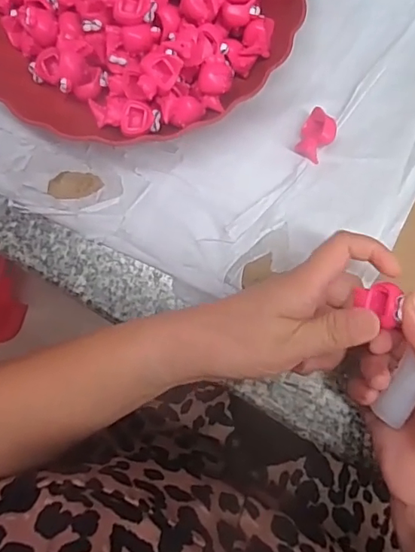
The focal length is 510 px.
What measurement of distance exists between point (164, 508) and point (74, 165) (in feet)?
0.746

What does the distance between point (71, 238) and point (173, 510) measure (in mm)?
192

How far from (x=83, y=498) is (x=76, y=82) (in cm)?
25.0

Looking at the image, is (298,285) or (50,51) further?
(50,51)

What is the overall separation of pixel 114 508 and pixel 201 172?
0.689ft

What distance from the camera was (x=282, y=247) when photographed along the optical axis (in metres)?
0.347

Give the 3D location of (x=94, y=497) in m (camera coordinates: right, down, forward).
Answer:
(-0.050, 0.097, 0.246)

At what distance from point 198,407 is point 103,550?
26.1cm

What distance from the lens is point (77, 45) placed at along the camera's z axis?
1.099ft

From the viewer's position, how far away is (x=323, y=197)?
0.351 metres

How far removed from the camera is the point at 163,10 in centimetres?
33.3

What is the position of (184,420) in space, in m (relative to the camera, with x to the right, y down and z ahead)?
(-0.020, 0.123, 0.471)

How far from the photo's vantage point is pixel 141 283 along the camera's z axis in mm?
361

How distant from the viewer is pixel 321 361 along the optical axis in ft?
1.017

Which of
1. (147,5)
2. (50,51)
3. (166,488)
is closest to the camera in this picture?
(166,488)

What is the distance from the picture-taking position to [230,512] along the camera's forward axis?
0.275 metres

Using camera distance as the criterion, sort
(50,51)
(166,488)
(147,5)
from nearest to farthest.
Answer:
(166,488), (147,5), (50,51)

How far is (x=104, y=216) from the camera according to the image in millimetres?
356

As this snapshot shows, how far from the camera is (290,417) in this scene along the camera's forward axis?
0.351 m

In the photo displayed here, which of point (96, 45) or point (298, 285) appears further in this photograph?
point (96, 45)

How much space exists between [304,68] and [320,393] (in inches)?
9.19

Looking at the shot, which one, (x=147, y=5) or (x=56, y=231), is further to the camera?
(x=56, y=231)

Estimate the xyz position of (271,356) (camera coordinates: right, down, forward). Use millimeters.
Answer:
(34, 41, 278)
